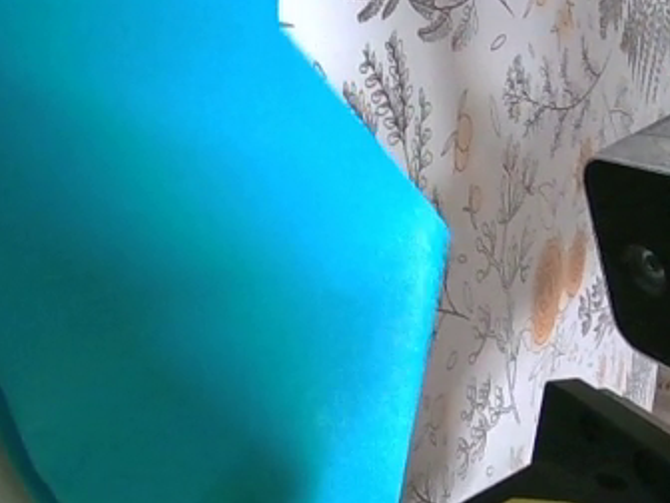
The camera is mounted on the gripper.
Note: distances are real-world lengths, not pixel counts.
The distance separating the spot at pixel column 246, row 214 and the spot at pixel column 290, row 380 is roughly two centimetres.
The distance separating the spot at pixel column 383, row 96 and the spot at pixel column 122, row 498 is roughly nine centimetres.
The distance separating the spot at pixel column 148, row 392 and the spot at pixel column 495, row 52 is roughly fifteen centimetres.
